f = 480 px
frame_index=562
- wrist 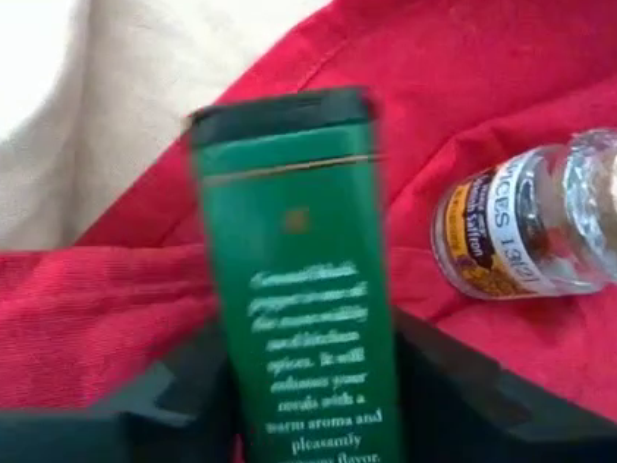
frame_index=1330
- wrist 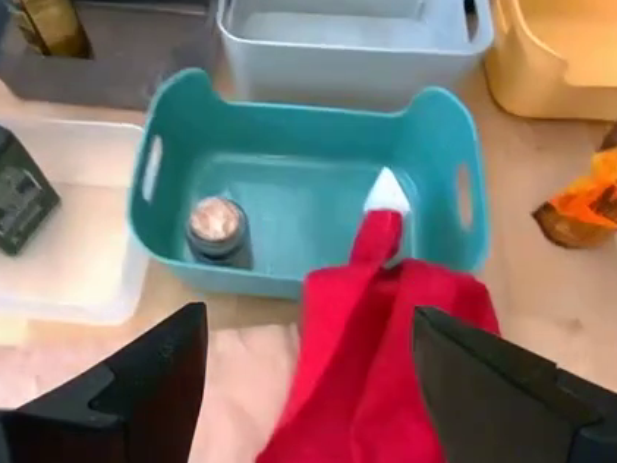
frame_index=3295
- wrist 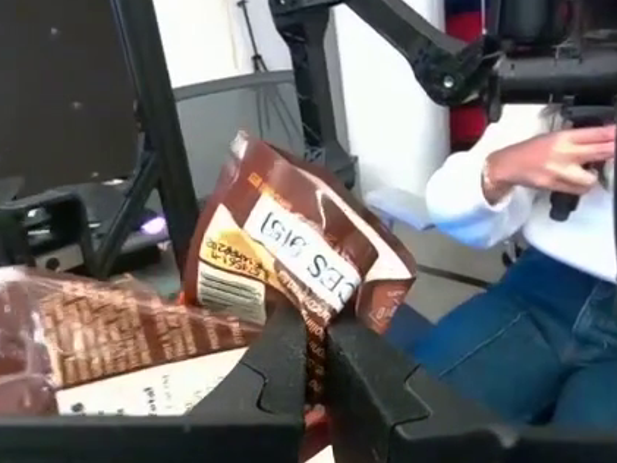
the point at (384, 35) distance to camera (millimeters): 645
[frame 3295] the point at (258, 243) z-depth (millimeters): 105
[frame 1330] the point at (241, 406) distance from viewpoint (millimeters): 291
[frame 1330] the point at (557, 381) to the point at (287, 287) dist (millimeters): 208
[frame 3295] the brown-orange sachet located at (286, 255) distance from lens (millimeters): 103
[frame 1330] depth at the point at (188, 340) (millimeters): 83
